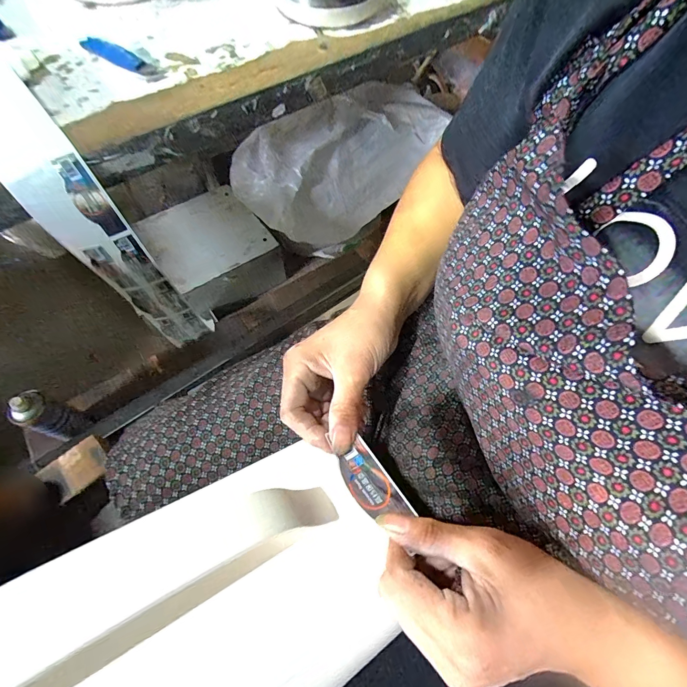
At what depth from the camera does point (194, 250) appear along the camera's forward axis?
0.934 meters

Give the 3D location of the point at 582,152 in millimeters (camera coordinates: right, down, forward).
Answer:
(114, -91, 171)

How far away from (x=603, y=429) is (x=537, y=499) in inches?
2.54

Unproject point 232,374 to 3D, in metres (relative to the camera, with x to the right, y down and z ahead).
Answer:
(-0.117, 0.033, 0.376)

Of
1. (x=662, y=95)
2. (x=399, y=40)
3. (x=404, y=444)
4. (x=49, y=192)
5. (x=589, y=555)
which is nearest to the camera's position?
(x=662, y=95)

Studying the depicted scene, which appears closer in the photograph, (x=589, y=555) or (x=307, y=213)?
(x=589, y=555)

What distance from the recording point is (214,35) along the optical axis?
0.656 metres

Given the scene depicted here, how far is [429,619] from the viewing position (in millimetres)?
172

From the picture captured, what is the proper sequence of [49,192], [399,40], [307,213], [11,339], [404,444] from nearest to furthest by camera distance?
[404,444]
[49,192]
[399,40]
[307,213]
[11,339]

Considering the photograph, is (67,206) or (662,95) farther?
(67,206)

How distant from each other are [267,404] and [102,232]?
0.274 metres

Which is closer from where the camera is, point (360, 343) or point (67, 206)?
point (360, 343)

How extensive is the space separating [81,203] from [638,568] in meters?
0.523

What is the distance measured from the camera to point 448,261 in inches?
9.71

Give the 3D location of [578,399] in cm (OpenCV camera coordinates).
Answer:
(11.4, 2.7, 17.3)

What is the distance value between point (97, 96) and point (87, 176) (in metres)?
0.095

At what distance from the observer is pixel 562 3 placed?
0.591 ft

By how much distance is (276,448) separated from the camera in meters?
0.330

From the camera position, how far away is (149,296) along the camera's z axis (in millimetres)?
516

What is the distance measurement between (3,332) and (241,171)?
0.841m

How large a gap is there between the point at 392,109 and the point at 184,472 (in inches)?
30.31

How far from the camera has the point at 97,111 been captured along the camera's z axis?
366 mm

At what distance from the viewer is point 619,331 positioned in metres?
0.143
